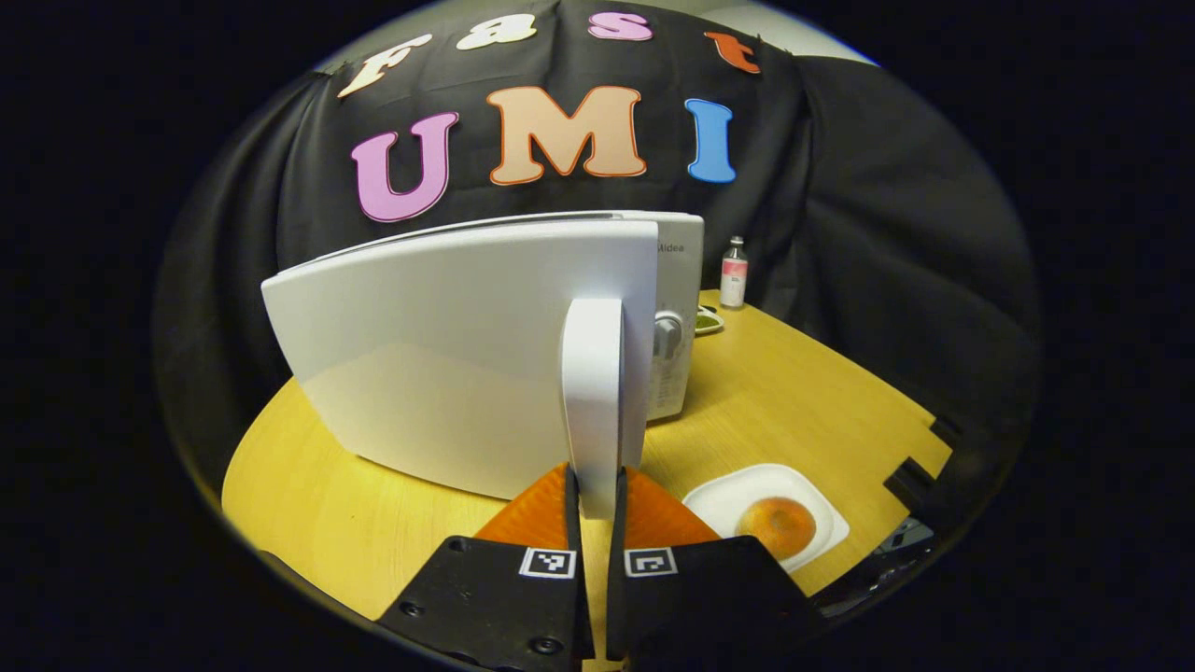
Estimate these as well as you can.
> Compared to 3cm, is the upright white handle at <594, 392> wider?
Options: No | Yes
No
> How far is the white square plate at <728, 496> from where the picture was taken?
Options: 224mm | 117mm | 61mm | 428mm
224mm
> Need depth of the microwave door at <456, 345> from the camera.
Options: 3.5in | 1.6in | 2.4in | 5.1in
5.1in
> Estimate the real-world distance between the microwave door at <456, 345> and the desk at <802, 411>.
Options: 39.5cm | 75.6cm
39.5cm
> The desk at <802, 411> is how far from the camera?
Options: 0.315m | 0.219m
0.315m
